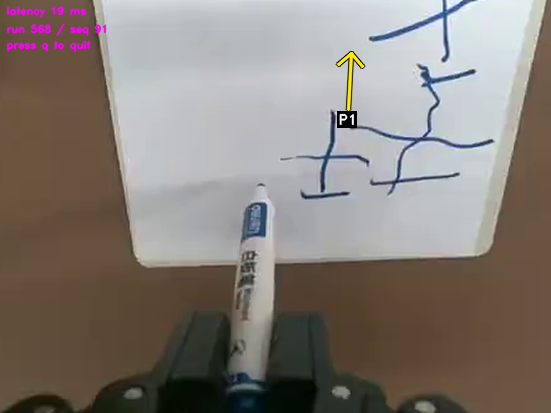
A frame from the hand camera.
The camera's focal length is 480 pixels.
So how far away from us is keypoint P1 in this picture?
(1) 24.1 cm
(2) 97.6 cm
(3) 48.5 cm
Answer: 1
